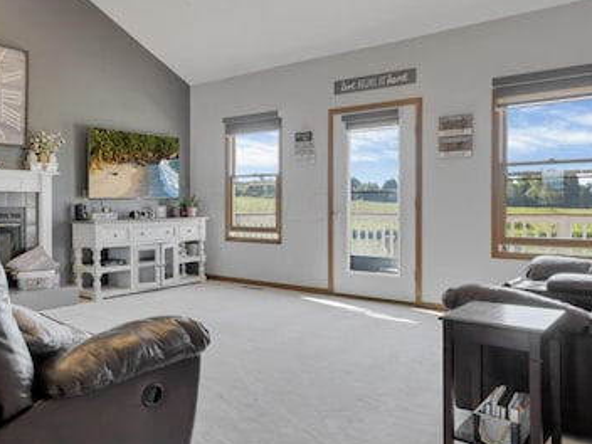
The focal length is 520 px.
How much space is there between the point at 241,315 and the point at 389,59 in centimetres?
314

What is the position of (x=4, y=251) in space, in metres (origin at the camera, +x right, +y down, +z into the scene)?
(-3.02, 0.31, 4.99)

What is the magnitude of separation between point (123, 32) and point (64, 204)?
2340mm

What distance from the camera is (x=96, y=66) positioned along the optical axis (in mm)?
5978

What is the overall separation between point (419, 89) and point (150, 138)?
3.37 m

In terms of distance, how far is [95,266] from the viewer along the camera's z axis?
5.48m

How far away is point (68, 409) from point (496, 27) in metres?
5.04

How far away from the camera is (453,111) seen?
5372 mm

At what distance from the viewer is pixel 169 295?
5.94m

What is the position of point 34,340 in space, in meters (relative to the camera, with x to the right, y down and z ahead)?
(-0.84, 0.38, 1.56)

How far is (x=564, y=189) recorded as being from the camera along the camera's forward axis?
492 cm

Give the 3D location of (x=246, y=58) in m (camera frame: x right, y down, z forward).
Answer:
(-0.65, -2.08, 6.46)

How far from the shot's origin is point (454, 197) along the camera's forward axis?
5.38m

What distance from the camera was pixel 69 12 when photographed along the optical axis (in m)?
5.63

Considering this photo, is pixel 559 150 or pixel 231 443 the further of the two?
pixel 559 150

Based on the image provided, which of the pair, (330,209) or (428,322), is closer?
(428,322)

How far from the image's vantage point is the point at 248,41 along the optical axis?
612 centimetres

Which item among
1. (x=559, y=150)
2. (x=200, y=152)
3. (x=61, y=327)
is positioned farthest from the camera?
(x=200, y=152)

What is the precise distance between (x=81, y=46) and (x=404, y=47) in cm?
367

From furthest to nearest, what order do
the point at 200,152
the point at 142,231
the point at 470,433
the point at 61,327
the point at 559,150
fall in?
the point at 200,152
the point at 142,231
the point at 559,150
the point at 470,433
the point at 61,327

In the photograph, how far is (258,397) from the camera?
2.97 meters

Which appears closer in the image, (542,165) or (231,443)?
(231,443)

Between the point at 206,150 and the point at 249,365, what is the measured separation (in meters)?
4.28
